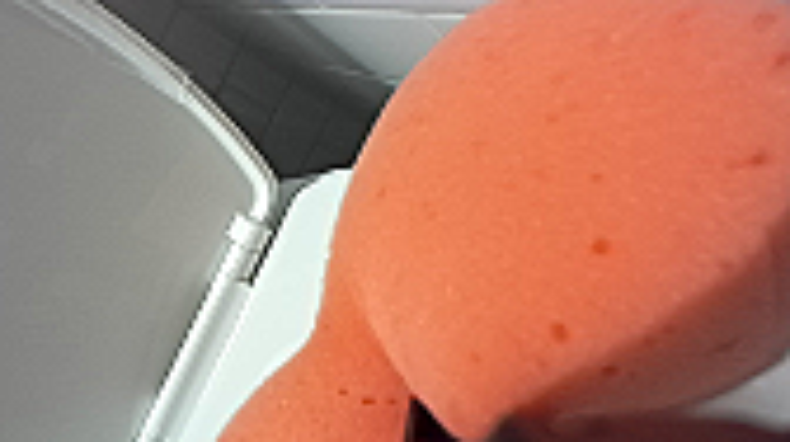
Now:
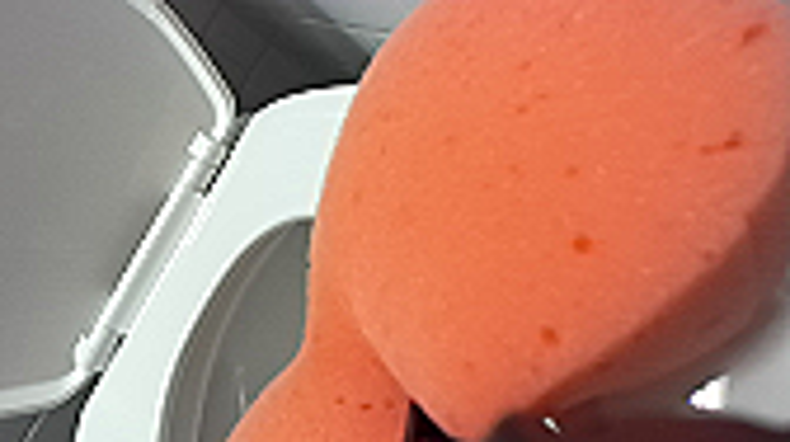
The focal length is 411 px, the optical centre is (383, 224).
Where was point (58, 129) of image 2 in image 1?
[84, 233]
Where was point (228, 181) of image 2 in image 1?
[275, 269]
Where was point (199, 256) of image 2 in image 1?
[251, 358]
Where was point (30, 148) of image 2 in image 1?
[55, 258]
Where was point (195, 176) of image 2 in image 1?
[237, 265]
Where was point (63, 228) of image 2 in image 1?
[98, 338]
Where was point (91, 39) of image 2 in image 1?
[112, 130]
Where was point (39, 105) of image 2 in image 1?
[61, 211]
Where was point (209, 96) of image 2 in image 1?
[245, 171]
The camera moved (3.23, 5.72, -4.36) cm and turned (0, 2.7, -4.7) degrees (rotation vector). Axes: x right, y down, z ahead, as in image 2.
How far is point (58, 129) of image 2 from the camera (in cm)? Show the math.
In image 1: (84, 233)
Lens distortion: small
Without the rotation = (84, 233) rotated by (0, -2.7, 4.7) degrees = (54, 207)
Parallax in y = 207 - 129 = 78 px
Pixels from centre = 207 - 224 = -17 px
Depth = (focal length * move down - pixels from centre * move ahead) / parallax = (411 * 5.72 - (-17) * (-4.36)) / 78 = (2350.92 - 74.12) / 78 = 2276.8 / 78 = 29.2 cm
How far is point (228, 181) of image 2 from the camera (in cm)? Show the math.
In image 1: (275, 269)
Lens distortion: small
Without the rotation = (275, 269) rotated by (0, -2.7, 4.7) degrees = (251, 260)
Parallax in y = 260 - 181 = 79 px
Pixels from centre = 260 - 224 = 36 px
Depth = (focal length * move down - pixels from centre * move ahead) / parallax = (411 * 5.72 - 36 * (-4.36)) / 79 = (2350.92 - (-156.96)) / 79 = 2507.88 / 79 = 31.7 cm
